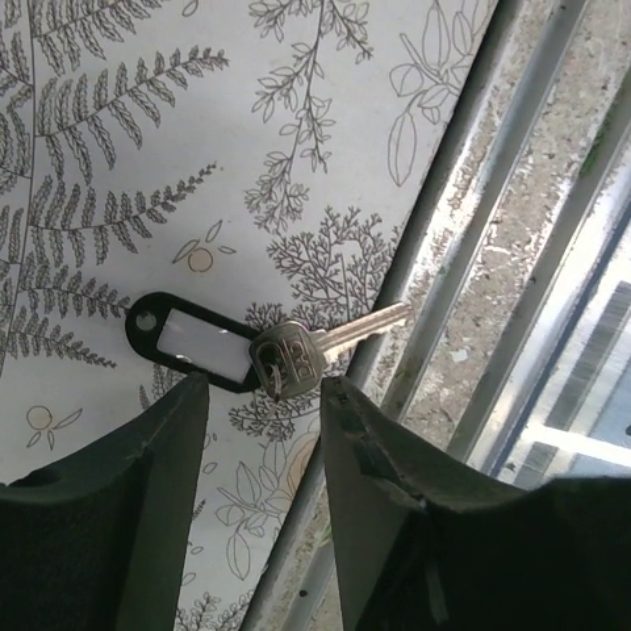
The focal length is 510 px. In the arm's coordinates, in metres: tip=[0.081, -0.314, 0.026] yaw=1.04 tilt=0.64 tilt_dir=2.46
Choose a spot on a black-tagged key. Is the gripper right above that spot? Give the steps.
Black-tagged key: at (232, 352)
Spot straight below the gripper: (257, 372)
Error right in the image ≈ -0.007 m
Error up in the image ≈ 0.005 m
Image right, in the arm's axes = (cos(yaw), sin(yaw)) = (cos(1.04), sin(1.04)) = (0.506, 0.862)
Image up, in the arm's axes = (-sin(yaw), cos(yaw)) = (-0.862, 0.506)
Move = error right × image right + error up × image up = -0.007 × (0.506, 0.862) + 0.005 × (-0.862, 0.506) = (-0.008, -0.004) m
Target = tip + move = (0.081, -0.314) + (-0.008, -0.004) = (0.073, -0.318) m
Length of the move = √((-0.008)² + (-0.004)²) = 0.009 m
Lined up (within 0.02 m)? 0.009 < 0.02, so yes
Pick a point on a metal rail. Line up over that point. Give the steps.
Metal rail: at (484, 224)
Spot straight below the gripper: (257, 372)
Error right in the image ≈ 0.072 m
Error up in the image ≈ 0.046 m
Image right, in the arm's axes = (cos(yaw), sin(yaw)) = (cos(1.04), sin(1.04)) = (0.506, 0.862)
Image up, in the arm's axes = (-sin(yaw), cos(yaw)) = (-0.862, 0.506)
Move = error right × image right + error up × image up = 0.072 × (0.506, 0.862) + 0.046 × (-0.862, 0.506) = (-0.003, 0.085) m
Target = tip + move = (0.081, -0.314) + (-0.003, 0.085) = (0.078, -0.229) m
Length of the move = √((-0.003)² + 0.085²) = 0.085 m
Lined up before moving (within 0.02 m)? 0.085 ≥ 0.02, so no
